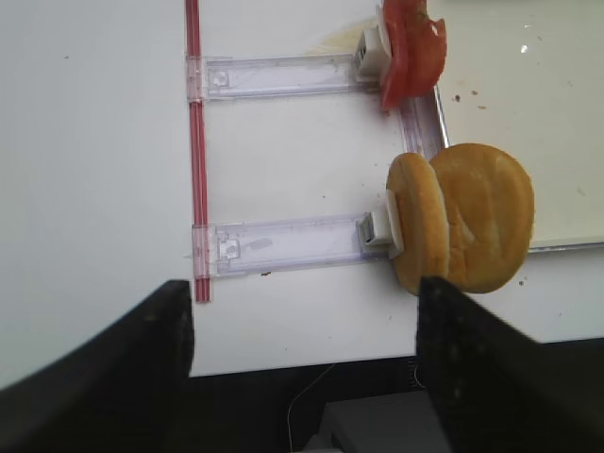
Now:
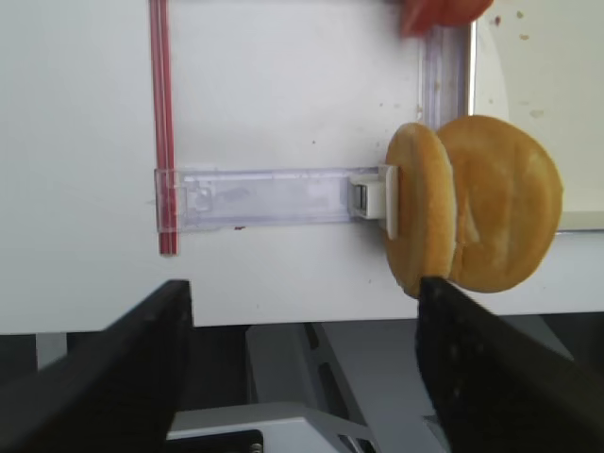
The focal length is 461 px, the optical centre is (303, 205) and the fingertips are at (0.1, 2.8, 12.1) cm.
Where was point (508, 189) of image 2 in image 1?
[486, 188]
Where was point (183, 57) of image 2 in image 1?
[216, 144]
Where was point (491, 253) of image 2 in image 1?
[486, 244]
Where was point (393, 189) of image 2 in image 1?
[393, 210]
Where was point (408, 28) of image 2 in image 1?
[385, 98]
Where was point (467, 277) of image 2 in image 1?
[471, 275]
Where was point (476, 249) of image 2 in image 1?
[473, 248]
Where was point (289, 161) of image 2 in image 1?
[304, 214]
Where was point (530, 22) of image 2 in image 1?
[484, 96]
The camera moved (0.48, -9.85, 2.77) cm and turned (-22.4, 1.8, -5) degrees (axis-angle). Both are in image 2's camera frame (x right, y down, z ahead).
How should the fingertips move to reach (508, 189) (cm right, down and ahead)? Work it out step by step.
Same point in image 1: (486, 188)
Lens distortion: small
With the camera's turn undone = (486, 188) rotated by (22.4, -1.8, 5) degrees = (494, 14)
Parallax in y = 14 - 189 = -175 px
Pixels from centre = 14 - 205 = -191 px
Depth = (focal length × move down - pixels from centre × move ahead) / parallax = (461 × (-9.85) - (-191) × 2.77) / (-175) = (-4540.85 - (-529.07)) / (-175) = -4011.78 / (-175) = 22.9 cm
Right of the camera = (x - centre x) × depth / focal length = (508 - 303) × 22.9 / 461 = 10.2 cm
Down from the camera = (y - centre y) × depth / focal length = (189 - 205) × 22.9 / 461 = -0.8 cm
Offset = (right, down, depth) - fingertips = (10.2, -0.8, 22.9) - (0.1, 2.8, 12.1) = (10.1, -3.6, 10.8) cm
Would the fingertips close on that exact spot? no
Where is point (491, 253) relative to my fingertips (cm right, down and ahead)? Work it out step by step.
Same point in image 1: (486, 244)
Lens distortion: small
With the camera's turn undone = (486, 244) rotated by (22.4, -1.8, 5) degrees = (480, 76)
Parallax in y = 76 - 253 = -177 px
Pixels from centre = 76 - 205 = -129 px
Depth = (focal length × move down - pixels from centre × move ahead) / parallax = (461 × (-9.85) - (-129) × 2.77) / (-177) = (-4540.85 - (-357.33)) / (-177) = -4183.52 / (-177) = 23.6 cm
Right of the camera = (x - centre x) × depth / focal length = (491 - 303) × 23.6 / 461 = 9.6 cm
Down from the camera = (y - centre y) × depth / focal length = (253 - 205) × 23.6 / 461 = 2.5 cm
Offset = (right, down, depth) - fingertips = (9.6, 2.5, 23.6) - (0.1, 2.8, 12.1) = (9.5, -0.3, 11.5) cm
Would the fingertips close on that exact spot? no
